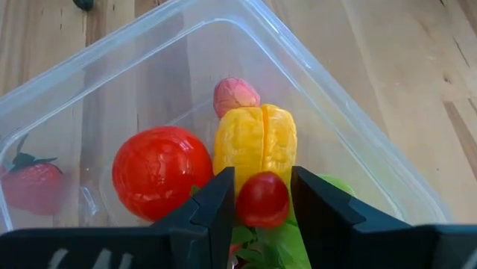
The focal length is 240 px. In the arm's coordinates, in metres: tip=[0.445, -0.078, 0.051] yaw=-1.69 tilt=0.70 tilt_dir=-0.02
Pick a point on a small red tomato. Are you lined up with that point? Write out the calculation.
Small red tomato: pixel (262, 204)
Spot straight below the gripper: (265, 177)
Offset right in the picture: about -0.002 m
Offset up in the picture: about -0.012 m
Picture right, in the arm's axes = (cos(yaw), sin(yaw)) = (cos(-1.69), sin(-1.69)) = (-0.119, -0.993)
Picture up, in the arm's axes = (-sin(yaw), cos(yaw)) = (0.993, -0.119)
Move = offset right * picture right + offset up * picture up = -0.002 * (-0.119, -0.993) + (-0.012) * (0.993, -0.119) = (-0.012, 0.003) m
Target = tip + move = (0.445, -0.078) + (-0.012, 0.003) = (0.433, -0.075) m
Length of the move = sqrt((-0.012)^2 + 0.003^2) = 0.012 m
Lined up (within 0.02 m)? 0.012 < 0.02, so yes
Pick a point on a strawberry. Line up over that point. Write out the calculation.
Strawberry: pixel (32, 181)
Spot straight below the gripper: (265, 177)
Offset right in the picture: about -0.168 m
Offset up in the picture: about 0.008 m
Picture right, in the arm's axes = (cos(yaw), sin(yaw)) = (cos(-1.69), sin(-1.69)) = (-0.119, -0.993)
Picture up, in the arm's axes = (-sin(yaw), cos(yaw)) = (0.993, -0.119)
Move = offset right * picture right + offset up * picture up = -0.168 * (-0.119, -0.993) + 0.008 * (0.993, -0.119) = (0.028, 0.166) m
Target = tip + move = (0.445, -0.078) + (0.028, 0.166) = (0.473, 0.088) m
Length of the move = sqrt(0.028^2 + 0.166^2) = 0.168 m
Lined up to begin with (within 0.02 m)? 0.168 >= 0.02, so no
